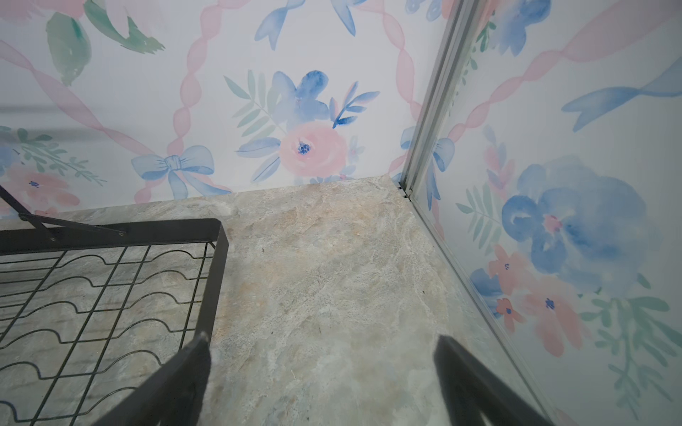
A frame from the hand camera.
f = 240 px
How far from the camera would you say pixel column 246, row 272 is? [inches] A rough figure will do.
15 in
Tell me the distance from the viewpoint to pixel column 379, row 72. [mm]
425 mm
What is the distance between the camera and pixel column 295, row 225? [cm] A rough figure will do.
46 cm
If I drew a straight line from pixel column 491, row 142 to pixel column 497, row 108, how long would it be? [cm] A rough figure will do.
5 cm
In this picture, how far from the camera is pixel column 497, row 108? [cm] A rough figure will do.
35 cm
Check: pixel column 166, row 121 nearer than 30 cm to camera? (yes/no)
no
